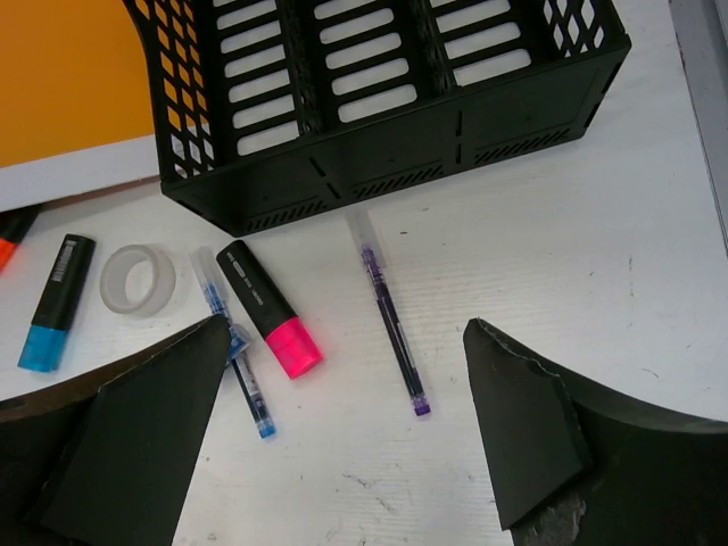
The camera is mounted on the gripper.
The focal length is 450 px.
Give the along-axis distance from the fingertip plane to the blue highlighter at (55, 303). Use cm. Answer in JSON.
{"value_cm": 11.1}
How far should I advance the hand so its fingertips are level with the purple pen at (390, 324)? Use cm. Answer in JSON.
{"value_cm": 7.6}
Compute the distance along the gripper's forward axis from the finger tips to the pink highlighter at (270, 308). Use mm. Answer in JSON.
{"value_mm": 89}
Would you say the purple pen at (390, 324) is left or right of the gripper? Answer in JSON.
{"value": "right"}
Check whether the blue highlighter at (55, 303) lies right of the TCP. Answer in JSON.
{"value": false}
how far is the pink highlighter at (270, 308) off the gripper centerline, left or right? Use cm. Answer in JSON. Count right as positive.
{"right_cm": -5.6}
